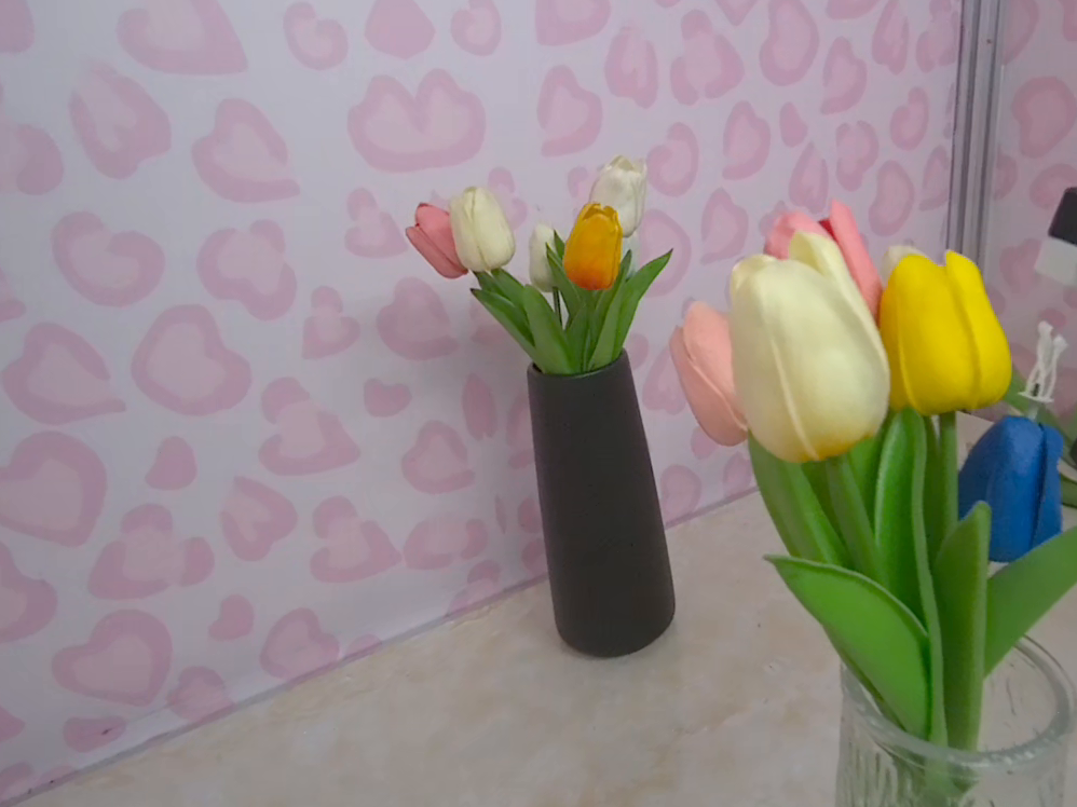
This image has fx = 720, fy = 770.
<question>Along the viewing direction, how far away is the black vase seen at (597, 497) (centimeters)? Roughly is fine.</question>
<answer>Approx. 51 cm</answer>
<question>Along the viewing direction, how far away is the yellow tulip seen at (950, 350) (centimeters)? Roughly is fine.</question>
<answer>Approx. 20 cm</answer>
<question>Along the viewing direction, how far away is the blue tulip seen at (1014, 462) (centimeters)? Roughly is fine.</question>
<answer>Approx. 21 cm</answer>
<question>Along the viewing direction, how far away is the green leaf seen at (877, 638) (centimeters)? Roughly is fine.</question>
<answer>Approx. 18 cm</answer>
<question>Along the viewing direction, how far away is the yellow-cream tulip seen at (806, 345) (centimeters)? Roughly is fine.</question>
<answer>Approx. 15 cm</answer>
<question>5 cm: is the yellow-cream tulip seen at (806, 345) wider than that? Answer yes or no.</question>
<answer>No</answer>
